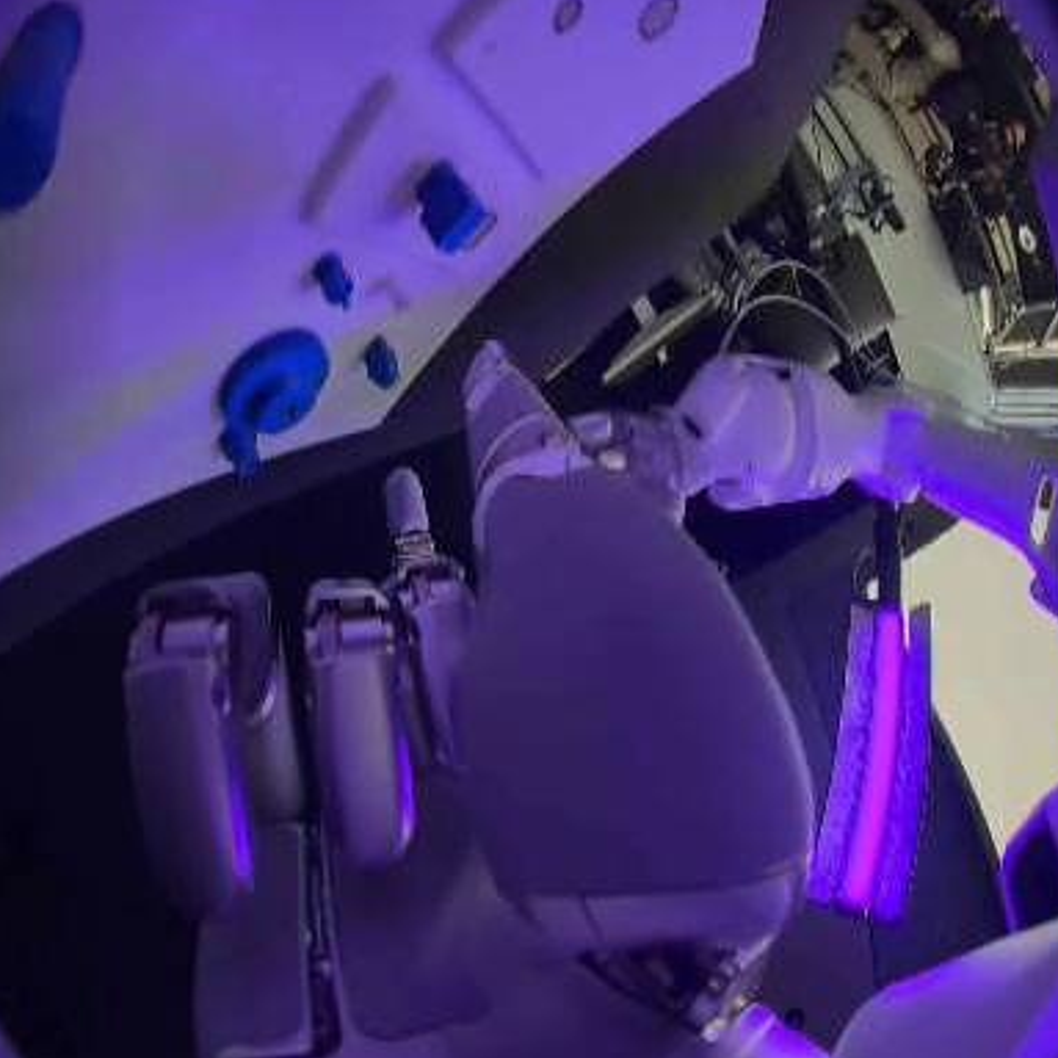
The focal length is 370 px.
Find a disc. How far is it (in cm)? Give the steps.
Location: (272, 388)
Edge pixels: (250, 429), (300, 330)
Span in pixels = sqrt((300 - 250)^2 + (429 - 330)^2) = 111 px
Real span ≈ 5.0 cm
Depth = focal length * real span / span in pixels = 370 * 5.0 / 111 = 16.7 cm
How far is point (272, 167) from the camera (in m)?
0.079
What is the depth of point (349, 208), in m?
0.111
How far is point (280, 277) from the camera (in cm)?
12.3
